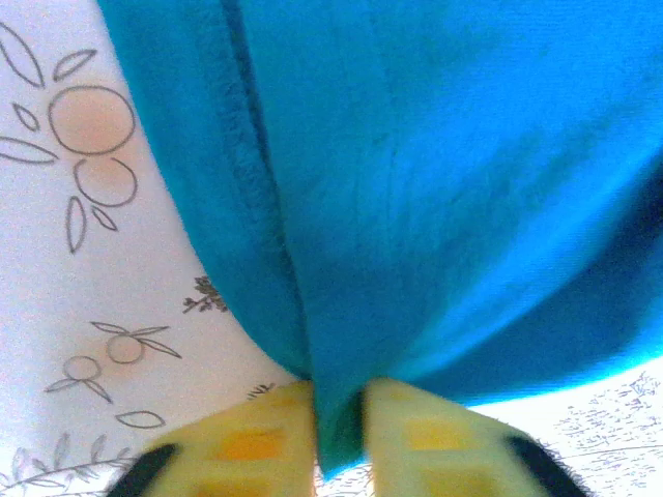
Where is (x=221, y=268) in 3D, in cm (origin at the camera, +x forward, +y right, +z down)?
(7.7, -2.2, 0.4)

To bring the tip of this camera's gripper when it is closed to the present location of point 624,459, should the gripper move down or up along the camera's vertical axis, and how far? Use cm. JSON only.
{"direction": "down", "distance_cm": 3.2}

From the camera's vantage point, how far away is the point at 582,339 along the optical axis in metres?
0.095

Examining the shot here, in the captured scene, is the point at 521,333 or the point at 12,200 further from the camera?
the point at 521,333

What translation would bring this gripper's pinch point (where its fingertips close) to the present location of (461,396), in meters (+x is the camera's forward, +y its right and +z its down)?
(0.002, 0.028, 0.001)

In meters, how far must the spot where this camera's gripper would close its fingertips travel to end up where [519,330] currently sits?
0.044

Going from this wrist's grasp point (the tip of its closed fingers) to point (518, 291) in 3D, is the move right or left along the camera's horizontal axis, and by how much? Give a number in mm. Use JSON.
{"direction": "right", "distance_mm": 39}

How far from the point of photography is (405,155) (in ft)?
0.244

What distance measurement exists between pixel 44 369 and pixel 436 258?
3.14 inches

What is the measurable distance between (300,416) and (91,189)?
0.054m

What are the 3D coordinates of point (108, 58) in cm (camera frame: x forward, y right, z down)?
(6.3, -3.6, -3.0)

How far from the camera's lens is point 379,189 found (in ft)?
0.248

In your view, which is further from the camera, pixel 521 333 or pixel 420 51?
pixel 521 333

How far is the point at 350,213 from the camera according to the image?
0.076 m

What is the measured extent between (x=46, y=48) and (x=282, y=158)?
0.039 meters

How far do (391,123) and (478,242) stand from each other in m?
0.030

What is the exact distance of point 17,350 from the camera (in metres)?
0.075

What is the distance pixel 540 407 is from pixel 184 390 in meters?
0.092

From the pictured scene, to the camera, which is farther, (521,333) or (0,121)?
(521,333)

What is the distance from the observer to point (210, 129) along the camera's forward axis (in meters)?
0.068

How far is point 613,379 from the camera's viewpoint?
0.112 meters

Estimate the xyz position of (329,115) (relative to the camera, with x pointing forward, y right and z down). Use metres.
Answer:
(0.070, -0.001, -0.023)

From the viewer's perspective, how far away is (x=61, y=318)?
7.5 centimetres

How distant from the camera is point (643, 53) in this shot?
0.251ft
